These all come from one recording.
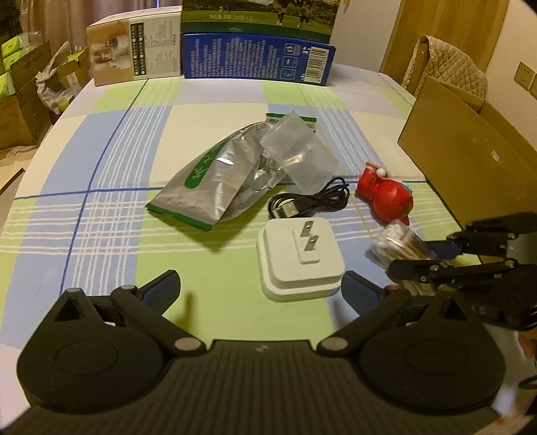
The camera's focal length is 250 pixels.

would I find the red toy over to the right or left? Right
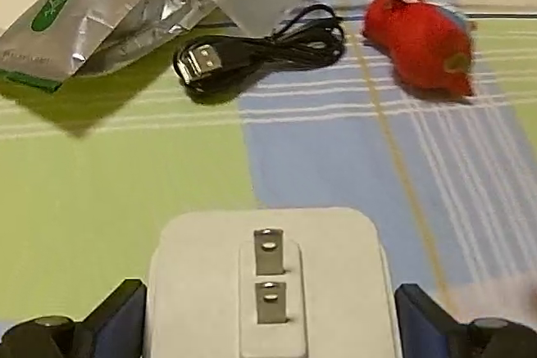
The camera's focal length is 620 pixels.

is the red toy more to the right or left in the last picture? Right
